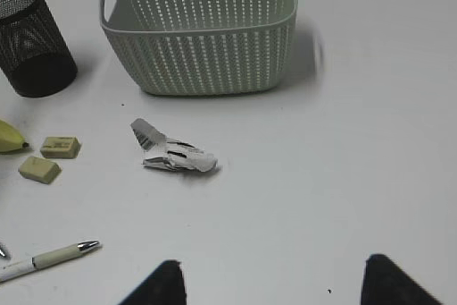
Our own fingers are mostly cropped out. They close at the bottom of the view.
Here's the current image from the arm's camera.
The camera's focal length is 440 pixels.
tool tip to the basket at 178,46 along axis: 37.3 centimeters
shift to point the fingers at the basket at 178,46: 9.0 centimeters to the left, then 2.8 centimeters up
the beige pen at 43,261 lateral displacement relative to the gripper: 19.5 centimeters to the left
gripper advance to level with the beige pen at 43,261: 23.0 centimeters
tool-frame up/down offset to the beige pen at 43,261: 13.4 centimeters down
